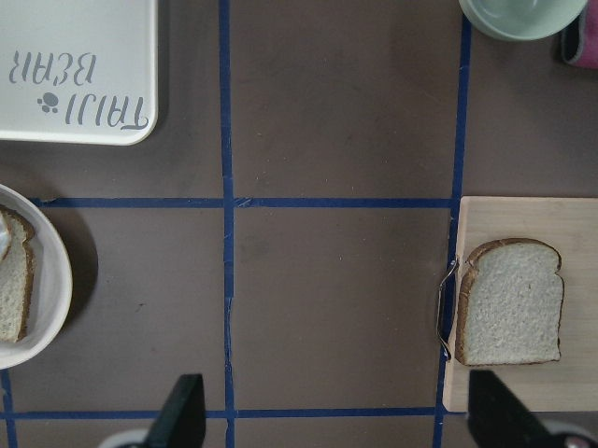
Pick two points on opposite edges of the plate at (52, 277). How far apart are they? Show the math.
Actual size: about 15.1 cm
Edge pixels: (35, 206), (35, 354)
Apparent size = 354 - 206 = 148 px
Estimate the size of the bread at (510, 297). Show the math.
Actual size: about 13.6 cm
Edge pixels: (507, 363), (514, 238)
Apparent size = sqrt((514 - 507)^2 + (363 - 238)^2) = 125 px
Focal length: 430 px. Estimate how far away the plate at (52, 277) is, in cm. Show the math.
Distance from the camera = focal length * actual size / apparent size = 430 * 15.1 / 148 = 43.9 cm
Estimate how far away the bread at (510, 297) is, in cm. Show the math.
Distance from the camera = focal length * actual size / apparent size = 430 * 13.6 / 125 = 46.8 cm
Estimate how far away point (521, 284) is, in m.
0.443
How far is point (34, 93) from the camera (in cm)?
41.9
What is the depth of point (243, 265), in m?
0.455
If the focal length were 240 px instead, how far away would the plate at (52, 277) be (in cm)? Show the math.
Distance from the camera = focal length * actual size / apparent size = 240 * 15.1 / 148 = 24.5 cm
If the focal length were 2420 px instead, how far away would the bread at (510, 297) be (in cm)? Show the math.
Distance from the camera = focal length * actual size / apparent size = 2420 * 13.6 / 125 = 263.3 cm
